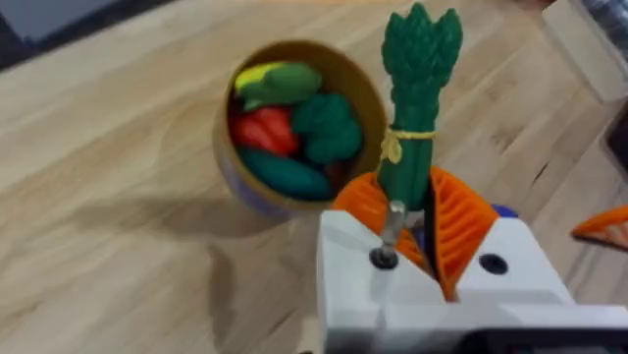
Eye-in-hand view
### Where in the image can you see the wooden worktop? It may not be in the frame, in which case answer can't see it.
column 117, row 147

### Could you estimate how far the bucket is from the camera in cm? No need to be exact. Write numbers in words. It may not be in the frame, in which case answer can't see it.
thirty-one centimetres

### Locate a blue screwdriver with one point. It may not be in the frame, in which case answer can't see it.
can't see it

